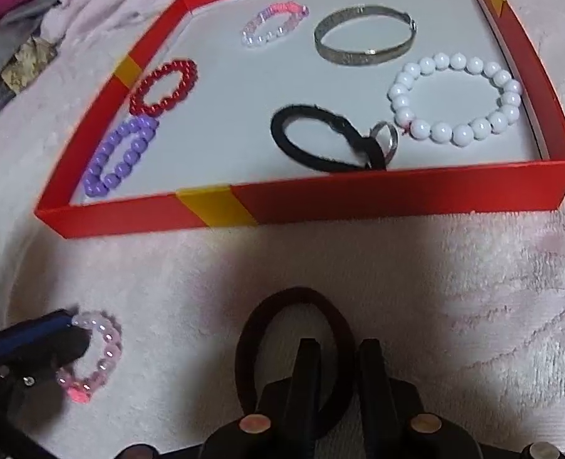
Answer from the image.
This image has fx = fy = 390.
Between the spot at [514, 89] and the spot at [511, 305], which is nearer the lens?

the spot at [511, 305]

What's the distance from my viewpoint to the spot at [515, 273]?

117 mm

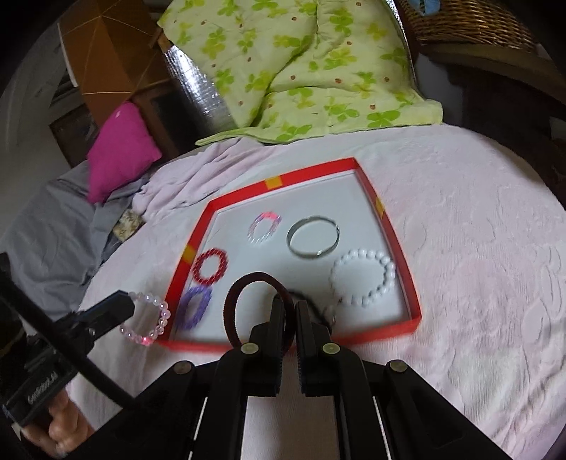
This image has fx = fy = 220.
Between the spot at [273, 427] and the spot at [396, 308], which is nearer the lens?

the spot at [273, 427]

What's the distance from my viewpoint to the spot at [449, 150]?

308 mm

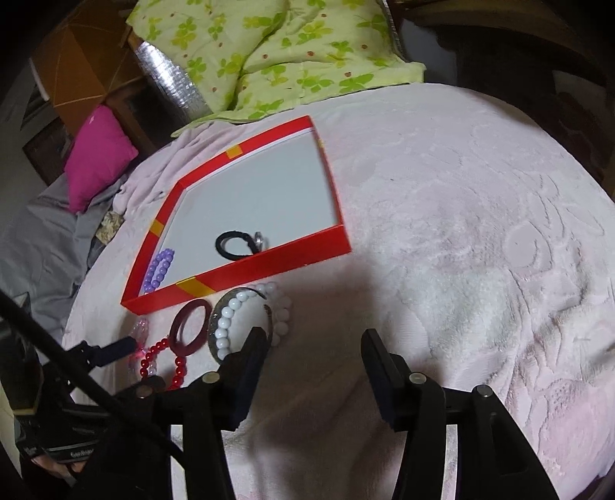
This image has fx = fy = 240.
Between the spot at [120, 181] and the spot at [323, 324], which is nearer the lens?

the spot at [323, 324]

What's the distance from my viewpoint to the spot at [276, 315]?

163 mm

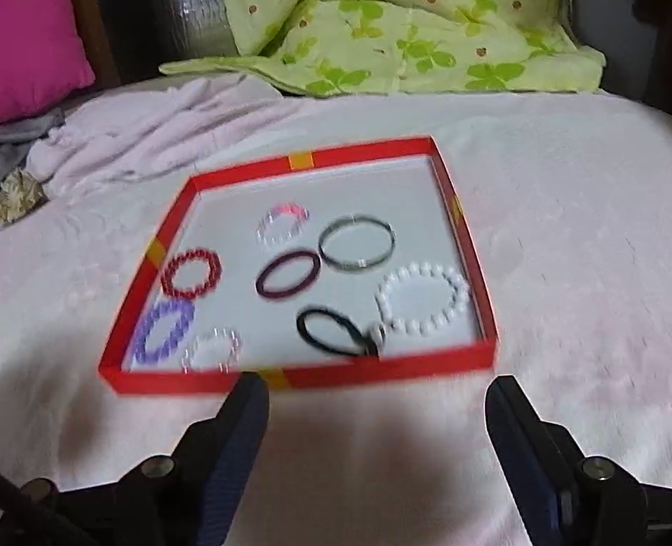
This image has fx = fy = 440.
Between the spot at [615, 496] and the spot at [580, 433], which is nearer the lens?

the spot at [615, 496]

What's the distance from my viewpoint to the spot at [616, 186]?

378 mm

